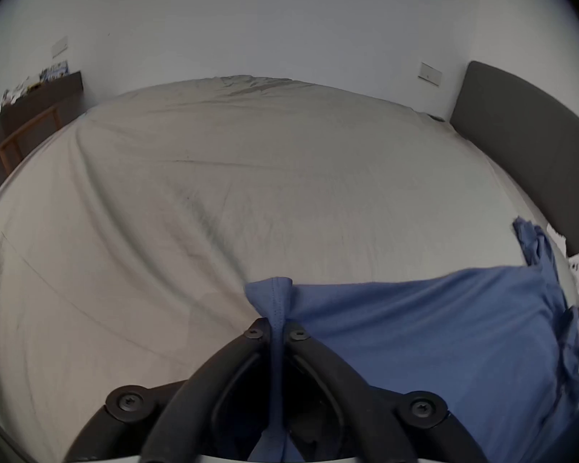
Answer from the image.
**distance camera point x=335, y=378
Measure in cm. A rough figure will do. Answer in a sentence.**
From where the picture was taken, point x=335, y=378 is about 6 cm away.

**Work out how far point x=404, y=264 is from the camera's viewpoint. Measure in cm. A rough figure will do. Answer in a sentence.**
The camera is separated from point x=404, y=264 by 16 cm.

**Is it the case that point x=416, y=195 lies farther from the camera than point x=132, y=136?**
No.

